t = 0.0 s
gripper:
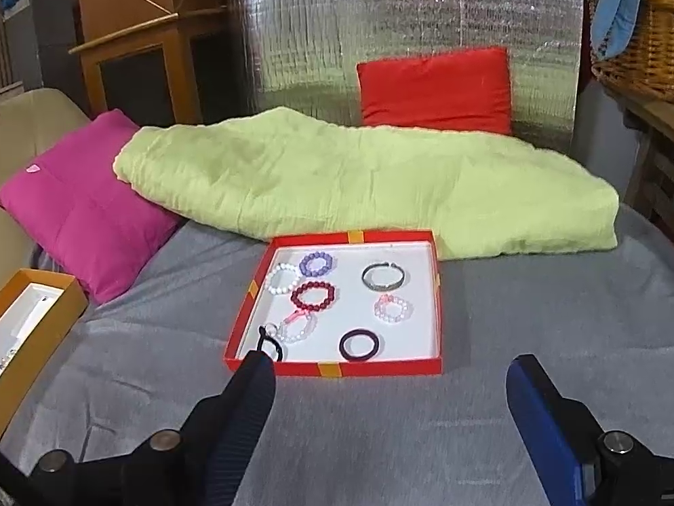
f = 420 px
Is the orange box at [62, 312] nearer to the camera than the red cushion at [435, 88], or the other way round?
orange box
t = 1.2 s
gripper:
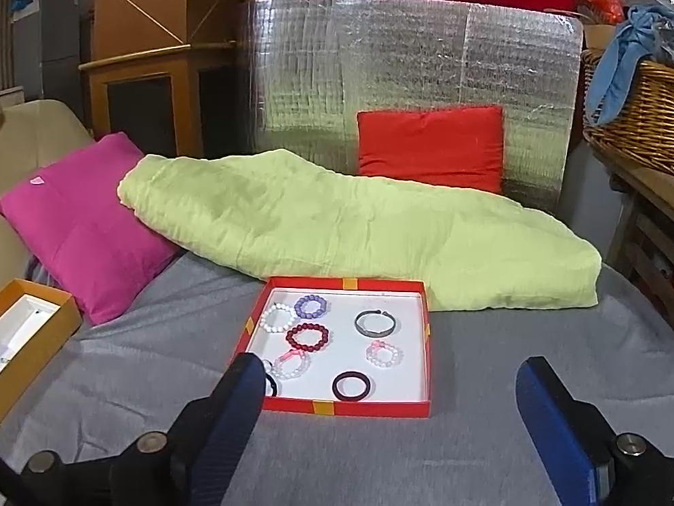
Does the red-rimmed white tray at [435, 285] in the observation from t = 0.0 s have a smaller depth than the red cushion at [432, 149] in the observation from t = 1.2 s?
Yes
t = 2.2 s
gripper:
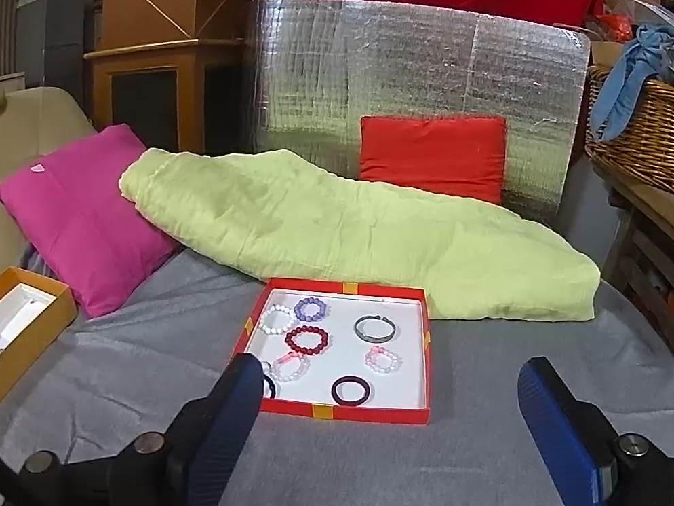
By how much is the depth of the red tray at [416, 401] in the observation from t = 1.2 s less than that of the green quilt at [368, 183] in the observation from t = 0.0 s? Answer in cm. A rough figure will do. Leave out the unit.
19
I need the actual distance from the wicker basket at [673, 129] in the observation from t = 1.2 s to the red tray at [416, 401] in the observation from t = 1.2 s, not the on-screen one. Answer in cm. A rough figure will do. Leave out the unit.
70
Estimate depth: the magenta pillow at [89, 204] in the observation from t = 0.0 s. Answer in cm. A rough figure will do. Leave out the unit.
63
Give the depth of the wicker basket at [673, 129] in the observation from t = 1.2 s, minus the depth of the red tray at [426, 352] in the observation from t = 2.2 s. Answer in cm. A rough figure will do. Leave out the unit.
9
